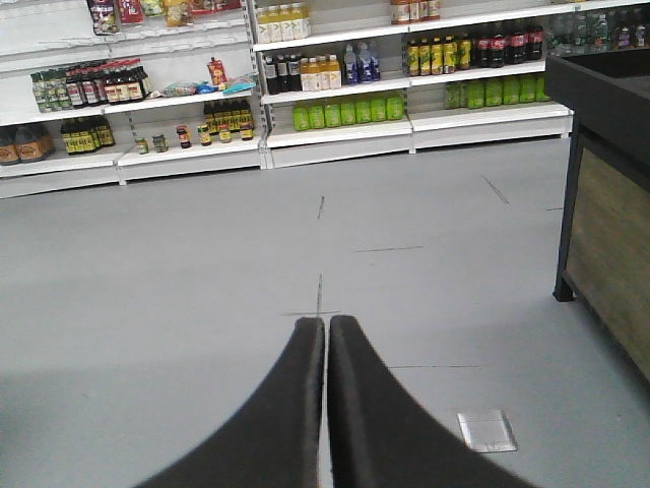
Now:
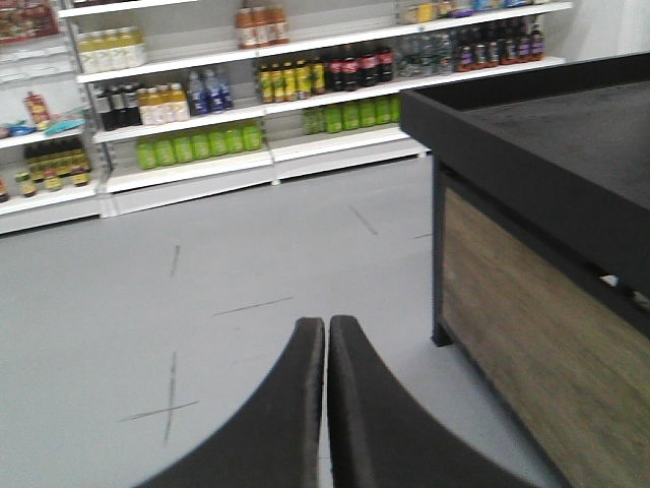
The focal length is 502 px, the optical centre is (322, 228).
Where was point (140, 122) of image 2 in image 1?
[300, 88]
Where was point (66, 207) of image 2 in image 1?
[234, 157]
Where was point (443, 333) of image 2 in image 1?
[565, 288]
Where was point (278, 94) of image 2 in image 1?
[424, 67]
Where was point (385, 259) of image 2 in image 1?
[513, 225]
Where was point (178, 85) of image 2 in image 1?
[334, 57]
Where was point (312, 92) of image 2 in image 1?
[457, 67]
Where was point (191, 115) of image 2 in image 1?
[343, 84]
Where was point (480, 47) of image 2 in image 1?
[641, 29]
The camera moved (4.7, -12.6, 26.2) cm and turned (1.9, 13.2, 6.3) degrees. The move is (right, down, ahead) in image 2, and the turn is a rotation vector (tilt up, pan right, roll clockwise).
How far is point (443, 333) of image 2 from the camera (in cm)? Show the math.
Match in image 1: (565, 288)
Lens distortion: small
Without the rotation = (565, 288) rotated by (-1.9, -13.2, -6.3) degrees = (441, 281)
Disparity in y = 281 - 333 = -52 px
Pixels from centre = 281 - 228 = 53 px
Depth = (focal length * move down - pixels from centre * move ahead) / disparity = (502 * (-12.6) - 53 * 26.2) / (-52) = (-6325.2 - 1388.6) / (-52) = -7713.8 / (-52) = 148.3 cm
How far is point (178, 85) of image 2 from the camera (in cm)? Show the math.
Match in image 1: (334, 57)
Lens distortion: small
Without the rotation = (334, 57) rotated by (-1.9, -13.2, -6.3) degrees = (199, 77)
Disparity in x = 199 - 178 = 21 px
Pixels from centre = 199 - 322 = -123 px
Depth = (focal length * move right - pixels from centre * move ahead) / disparity = (502 * 4.7 - (-123) * 26.2) / 21 = (2359.4 - (-3222.6)) / 21 = 5582 / 21 = 265.8 cm
